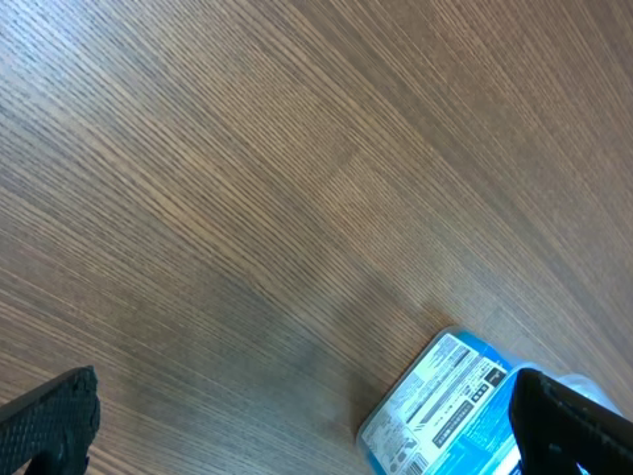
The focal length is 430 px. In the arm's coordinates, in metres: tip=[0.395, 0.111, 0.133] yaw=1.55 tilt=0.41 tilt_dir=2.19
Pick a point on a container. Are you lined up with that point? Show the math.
Container: at (435, 429)
Spot straight below the gripper: (214, 245)
Error right in the image ≈ 0.125 m
Error up in the image ≈ -0.116 m
Image right, in the arm's axes = (cos(yaw), sin(yaw)) = (cos(1.55), sin(1.55)) = (0.021, 1.000)
Image up, in the arm's axes = (-sin(yaw), cos(yaw)) = (-1.000, 0.021)
Move = error right × image right + error up × image up = 0.125 × (0.021, 1.000) + (-0.116) × (-1.000, 0.021) = (0.119, 0.123) m
Goal = tip + move = (0.395, 0.111) + (0.119, 0.123) = (0.514, 0.234) m
Distance to move = √(0.119² + 0.123²) = 0.171 m
Lined up (within 0.02 m)? 0.171 ≥ 0.02, so no
